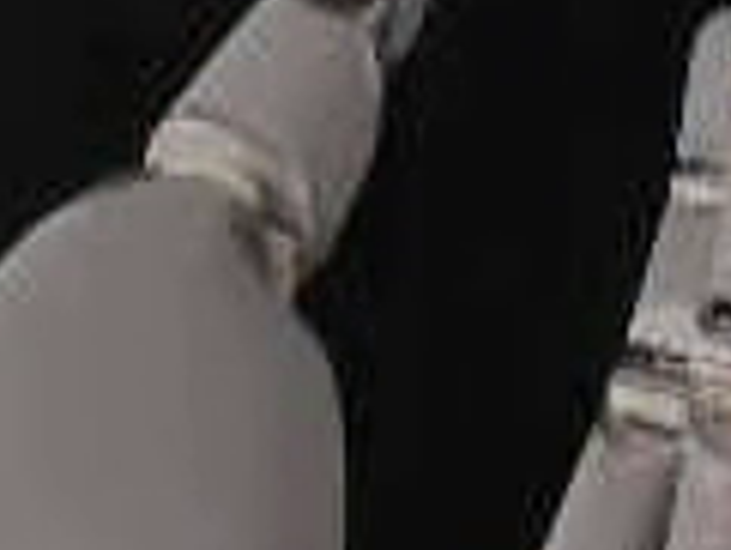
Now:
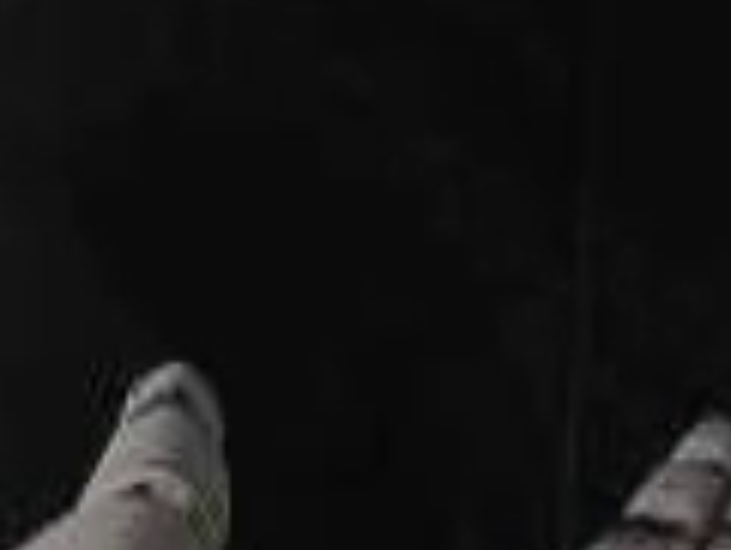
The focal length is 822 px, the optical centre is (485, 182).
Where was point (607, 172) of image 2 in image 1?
[400, 409]
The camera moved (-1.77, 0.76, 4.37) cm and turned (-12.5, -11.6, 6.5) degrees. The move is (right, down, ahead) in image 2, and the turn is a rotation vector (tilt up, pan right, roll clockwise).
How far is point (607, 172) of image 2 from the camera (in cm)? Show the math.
In image 1: (400, 409)
Lens distortion: too large to triangulate
Depth: about 60.5 cm
